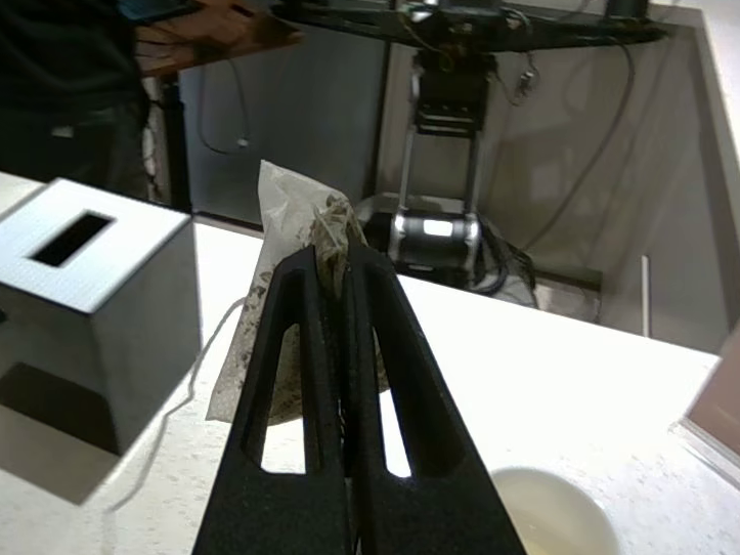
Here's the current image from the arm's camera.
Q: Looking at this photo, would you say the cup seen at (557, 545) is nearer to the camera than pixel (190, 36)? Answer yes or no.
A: yes
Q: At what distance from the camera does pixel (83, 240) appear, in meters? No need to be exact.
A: about 0.47 meters
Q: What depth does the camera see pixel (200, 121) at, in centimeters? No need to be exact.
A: about 183 centimeters
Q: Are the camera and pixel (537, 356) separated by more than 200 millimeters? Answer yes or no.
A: yes
